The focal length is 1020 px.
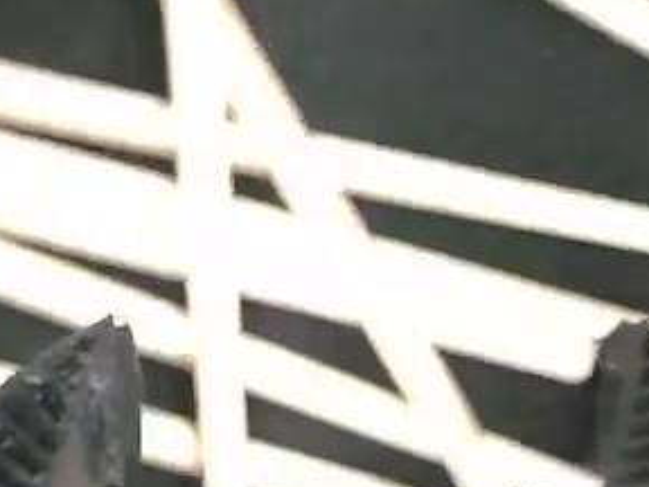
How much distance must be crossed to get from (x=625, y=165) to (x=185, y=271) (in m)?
0.07

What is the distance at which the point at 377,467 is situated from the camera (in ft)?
0.53

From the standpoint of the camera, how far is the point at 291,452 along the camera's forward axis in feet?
0.52

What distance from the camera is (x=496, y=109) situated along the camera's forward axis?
16.1 cm

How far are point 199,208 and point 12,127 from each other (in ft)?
0.10

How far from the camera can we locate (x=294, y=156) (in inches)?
5.99

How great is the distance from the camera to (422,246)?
16.0cm

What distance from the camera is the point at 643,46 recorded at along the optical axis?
166mm

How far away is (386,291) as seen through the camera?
0.16m

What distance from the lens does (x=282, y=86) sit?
0.15 metres

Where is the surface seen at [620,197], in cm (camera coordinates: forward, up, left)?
(16.8, 0.7, -4.7)

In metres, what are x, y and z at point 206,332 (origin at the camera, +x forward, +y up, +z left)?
(0.149, -0.013, 0.017)

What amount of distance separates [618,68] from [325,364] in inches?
2.57

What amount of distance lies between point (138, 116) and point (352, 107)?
0.03 metres

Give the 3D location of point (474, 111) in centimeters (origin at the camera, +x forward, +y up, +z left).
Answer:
(16.0, 2.0, -2.3)

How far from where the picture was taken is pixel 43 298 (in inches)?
5.69
